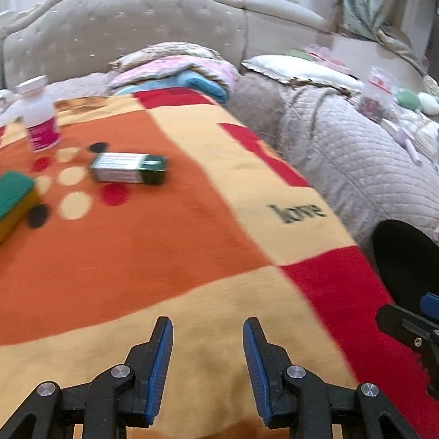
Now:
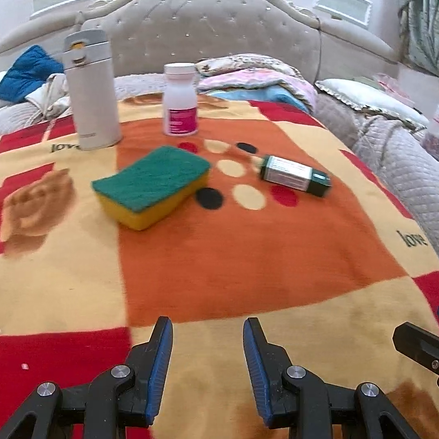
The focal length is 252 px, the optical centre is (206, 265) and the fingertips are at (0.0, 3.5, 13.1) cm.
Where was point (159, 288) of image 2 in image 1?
out of view
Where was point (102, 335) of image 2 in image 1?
out of view
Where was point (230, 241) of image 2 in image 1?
[42, 260]
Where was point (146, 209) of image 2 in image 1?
out of view
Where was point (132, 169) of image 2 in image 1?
out of view
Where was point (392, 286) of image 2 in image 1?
[234, 285]
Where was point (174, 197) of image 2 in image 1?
out of view
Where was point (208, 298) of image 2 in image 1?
[13, 323]
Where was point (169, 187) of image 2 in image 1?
out of view
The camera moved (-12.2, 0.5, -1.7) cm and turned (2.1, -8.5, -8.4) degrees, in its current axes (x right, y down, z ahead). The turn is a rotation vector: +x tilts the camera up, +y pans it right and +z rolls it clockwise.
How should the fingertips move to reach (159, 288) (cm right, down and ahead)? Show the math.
Same point in image 1: out of view, so can't triangulate
Depth by eye ≈ 17.4 cm
Right of the camera = (x − centre x) × depth ÷ focal length = (159 − 206) × 17.4 ÷ 252 = -3.2 cm
Down from the camera = (y − centre y) × depth ÷ focal length = (288 − 265) × 17.4 ÷ 252 = 1.6 cm
Offset = (right, down, depth) − fingertips = (-3.2, 1.6, 17.4) − (0.0, 3.5, 13.1) = (-3.2, -1.9, 4.3) cm
Would closing now pinch that exact spot? no
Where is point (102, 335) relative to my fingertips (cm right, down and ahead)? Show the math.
Same point in image 1: out of view, so can't triangulate
Depth by eye ≈ 14.9 cm
Right of the camera ≈ -6.8 cm
Down from the camera ≈ 4.6 cm
Offset = (right, down, depth) − fingertips = (-6.8, 4.6, 14.9) − (0.0, 3.5, 13.1) = (-6.8, 1.1, 1.8) cm
Would closing now pinch that exact spot? no
